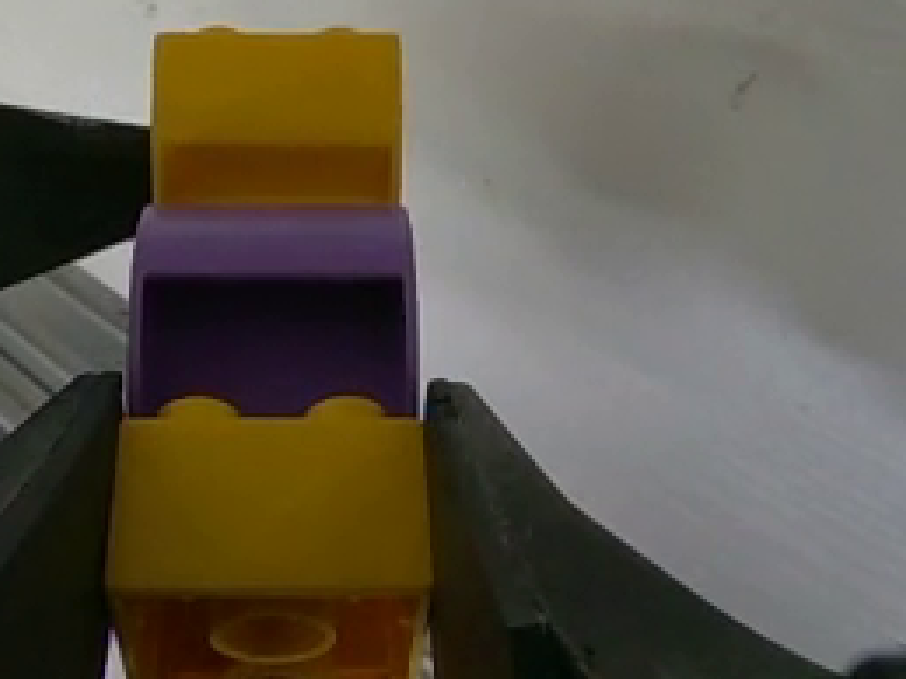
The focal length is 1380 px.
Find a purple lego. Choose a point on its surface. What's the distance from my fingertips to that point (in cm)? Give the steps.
Where the fingertips would meet: pixel (274, 412), depth ≈ 14.9 cm
Purple lego: pixel (271, 313), depth ≈ 15.5 cm
Ahead = object depth − fingertip depth = 15.5 − 14.9 = 0.6 cm
Right of the fingertips ≈ -0.1 cm
Down from the fingertips ≈ -1.0 cm
Total distance = √(ahead² + right² + down²) = √(0.6² + (-0.1)² + (-1.0)²) = 1.2 cm
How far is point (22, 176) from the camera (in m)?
0.193
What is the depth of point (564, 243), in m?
0.242
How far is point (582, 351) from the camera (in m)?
0.244
